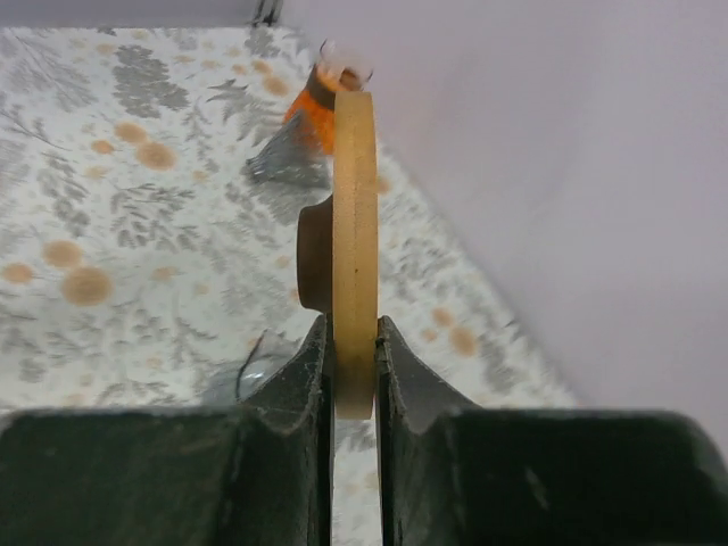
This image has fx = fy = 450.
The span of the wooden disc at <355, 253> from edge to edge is 0.012 metres.
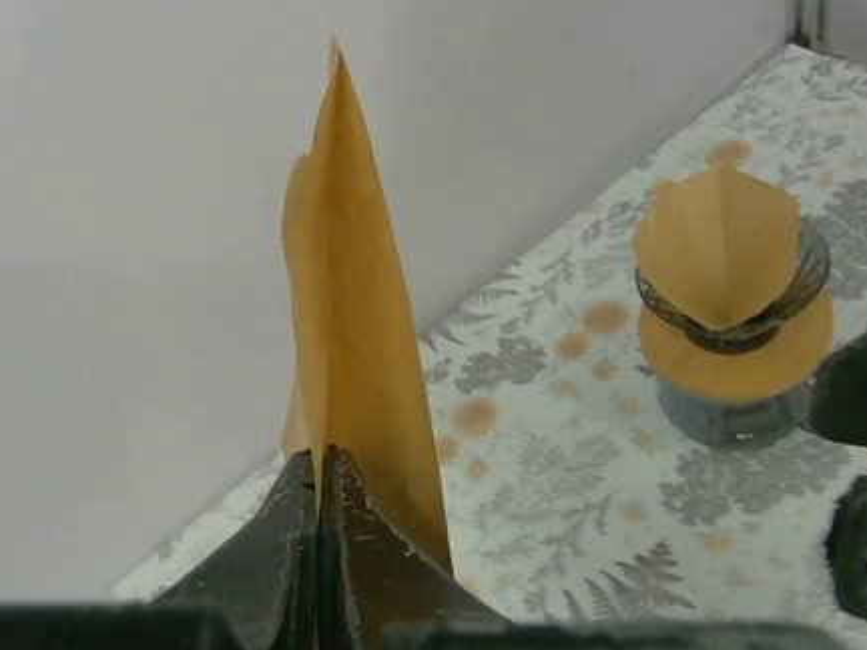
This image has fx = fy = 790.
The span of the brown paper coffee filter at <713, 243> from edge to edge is 0.097 metres.
